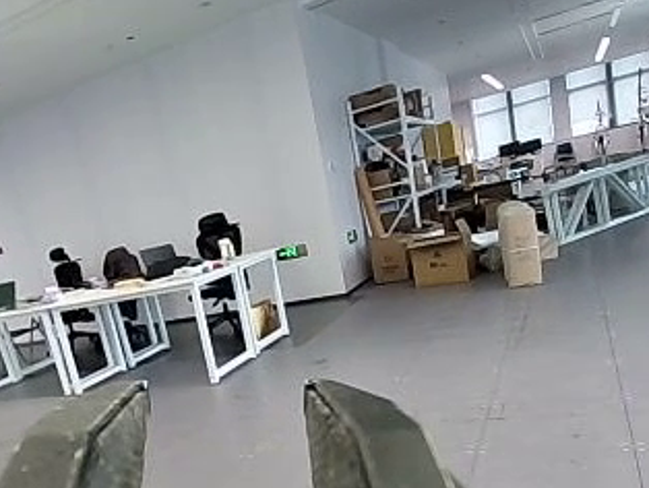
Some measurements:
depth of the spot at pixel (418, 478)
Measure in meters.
It's 0.066 m away.

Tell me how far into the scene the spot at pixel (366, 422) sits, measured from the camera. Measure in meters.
Depth: 0.075 m.

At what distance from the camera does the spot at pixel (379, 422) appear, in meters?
0.075 m, roughly.

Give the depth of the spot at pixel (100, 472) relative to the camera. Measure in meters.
0.065 m.

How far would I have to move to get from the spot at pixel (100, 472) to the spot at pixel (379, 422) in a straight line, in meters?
They're about 0.034 m apart.

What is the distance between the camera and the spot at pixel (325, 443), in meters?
Roughly 0.081 m.

